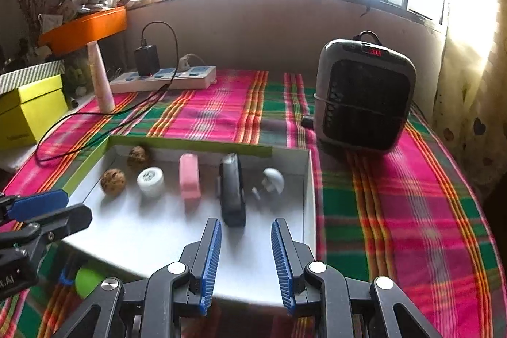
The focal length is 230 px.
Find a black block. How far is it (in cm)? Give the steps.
Pixel: (232, 190)
Edges: (219, 192), (243, 189)
Size in the image = √((243 - 219)² + (192 - 189)²) = 24 px
Physical size ≈ 2.1 cm
Depth = focal length · physical size / size in the image = 230 · 2.1 / 24 = 20.1 cm
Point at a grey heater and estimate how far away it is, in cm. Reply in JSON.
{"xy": [364, 95], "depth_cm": 20.9}
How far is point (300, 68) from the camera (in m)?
0.533
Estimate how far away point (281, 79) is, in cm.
45.2
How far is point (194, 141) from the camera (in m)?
0.228
